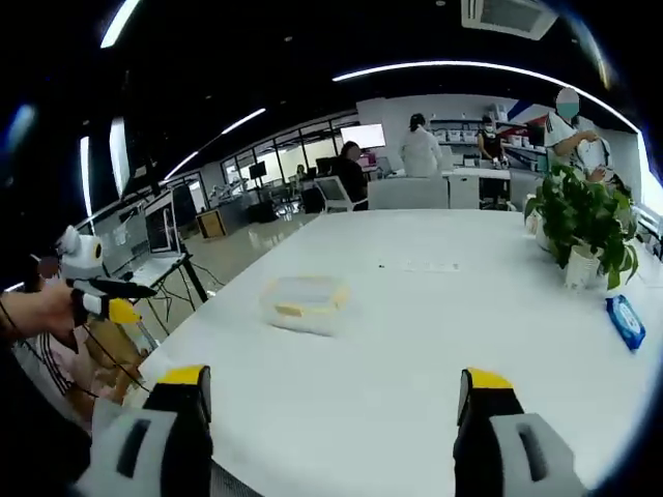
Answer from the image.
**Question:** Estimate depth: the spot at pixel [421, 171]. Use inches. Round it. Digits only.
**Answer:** 80

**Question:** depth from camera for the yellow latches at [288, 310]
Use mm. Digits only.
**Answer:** 425

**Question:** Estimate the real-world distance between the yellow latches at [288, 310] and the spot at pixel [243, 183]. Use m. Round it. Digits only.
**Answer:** 5.53

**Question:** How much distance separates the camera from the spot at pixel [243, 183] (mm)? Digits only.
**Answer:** 5010

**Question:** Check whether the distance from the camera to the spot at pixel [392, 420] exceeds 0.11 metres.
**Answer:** Yes

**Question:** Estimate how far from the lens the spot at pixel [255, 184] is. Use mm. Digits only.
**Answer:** 5139

